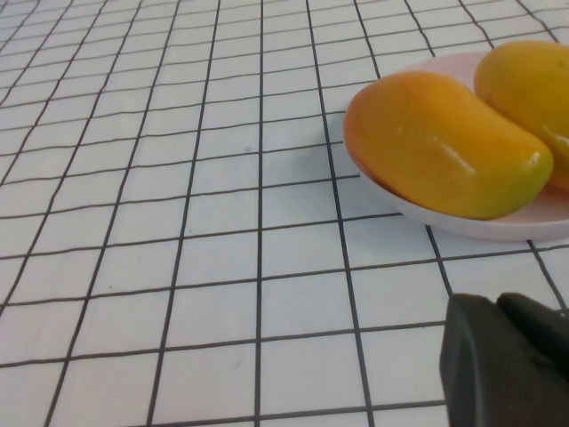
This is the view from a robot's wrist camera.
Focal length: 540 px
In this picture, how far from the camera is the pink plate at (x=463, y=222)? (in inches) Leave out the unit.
11.1
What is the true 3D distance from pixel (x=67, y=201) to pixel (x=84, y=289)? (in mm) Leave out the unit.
94
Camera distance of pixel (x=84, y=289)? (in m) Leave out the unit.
0.318
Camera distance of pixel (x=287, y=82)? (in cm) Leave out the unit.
46.5
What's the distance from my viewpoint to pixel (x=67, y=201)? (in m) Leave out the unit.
0.384
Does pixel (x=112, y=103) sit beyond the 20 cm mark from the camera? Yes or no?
Yes
